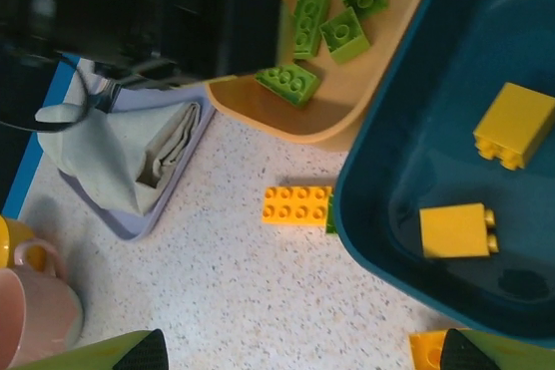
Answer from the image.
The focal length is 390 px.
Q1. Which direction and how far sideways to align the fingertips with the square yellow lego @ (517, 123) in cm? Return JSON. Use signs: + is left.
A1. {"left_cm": -13.1}

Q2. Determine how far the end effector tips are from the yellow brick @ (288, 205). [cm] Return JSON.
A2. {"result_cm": 23.3}

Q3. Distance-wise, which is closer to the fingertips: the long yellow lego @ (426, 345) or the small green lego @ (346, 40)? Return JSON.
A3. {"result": "long yellow lego"}

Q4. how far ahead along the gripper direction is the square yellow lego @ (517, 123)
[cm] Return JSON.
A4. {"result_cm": 16.6}

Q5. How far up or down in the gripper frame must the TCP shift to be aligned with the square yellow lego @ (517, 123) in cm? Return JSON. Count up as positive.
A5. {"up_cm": 1.2}

